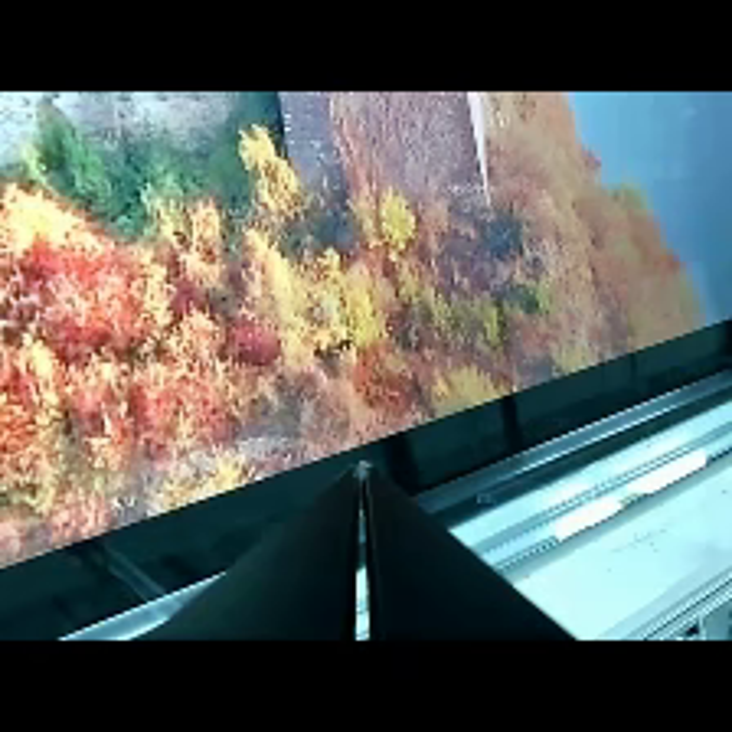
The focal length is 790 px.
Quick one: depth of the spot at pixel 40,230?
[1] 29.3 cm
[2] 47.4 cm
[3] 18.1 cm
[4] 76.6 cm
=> 1
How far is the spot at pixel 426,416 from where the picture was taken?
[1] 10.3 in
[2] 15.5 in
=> 2
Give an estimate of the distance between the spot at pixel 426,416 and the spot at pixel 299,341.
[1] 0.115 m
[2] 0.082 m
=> 2
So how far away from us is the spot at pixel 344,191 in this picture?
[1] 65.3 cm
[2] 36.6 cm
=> 2
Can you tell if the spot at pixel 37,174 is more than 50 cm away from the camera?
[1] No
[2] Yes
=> 1
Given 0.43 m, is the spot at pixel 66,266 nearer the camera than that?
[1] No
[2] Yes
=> 2
